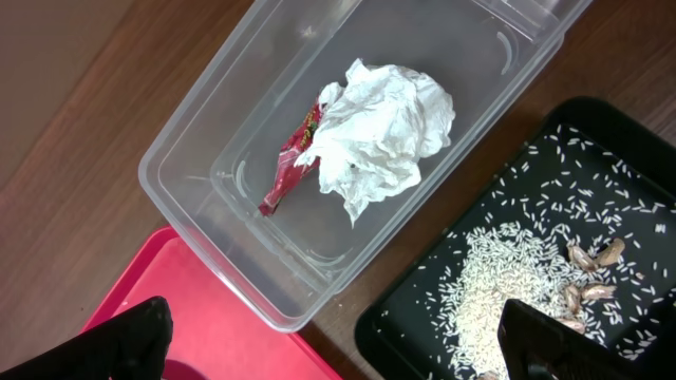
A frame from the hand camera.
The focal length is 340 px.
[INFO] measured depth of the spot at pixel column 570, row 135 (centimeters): 28.8
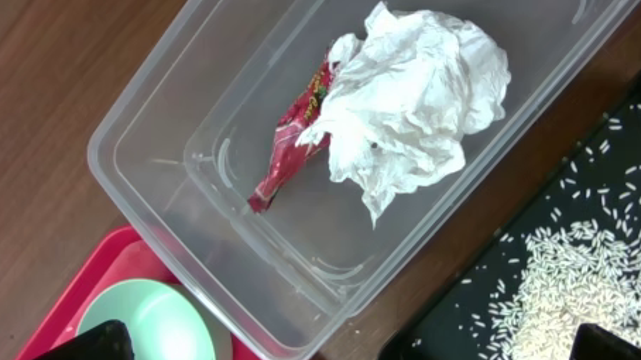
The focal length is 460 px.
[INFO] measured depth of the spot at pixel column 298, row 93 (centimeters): 35.0
